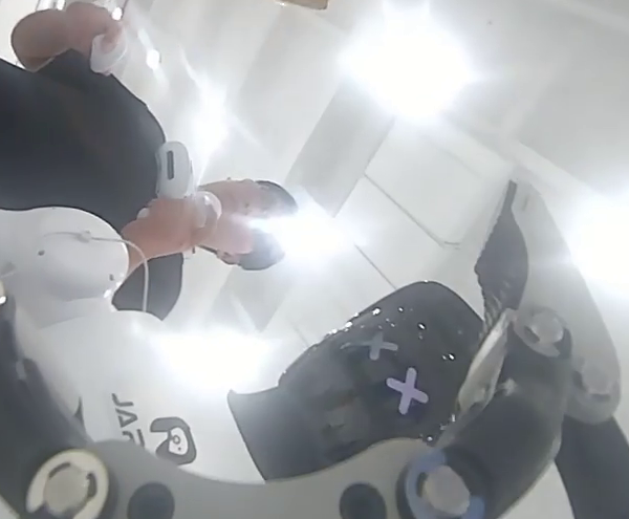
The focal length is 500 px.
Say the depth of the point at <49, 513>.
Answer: About 59 millimetres from the camera.
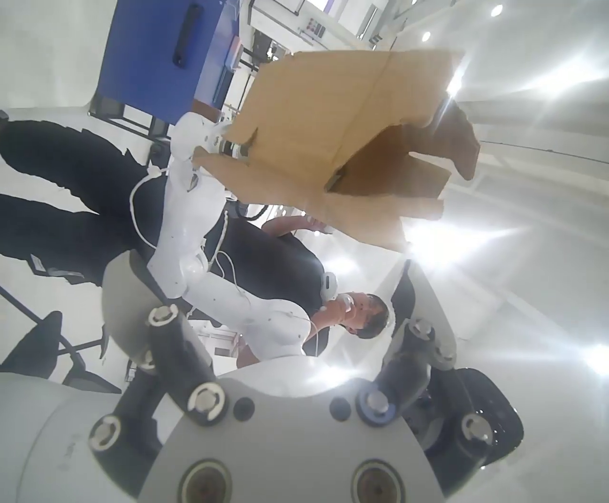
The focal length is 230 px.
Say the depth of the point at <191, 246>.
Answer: About 433 millimetres from the camera.
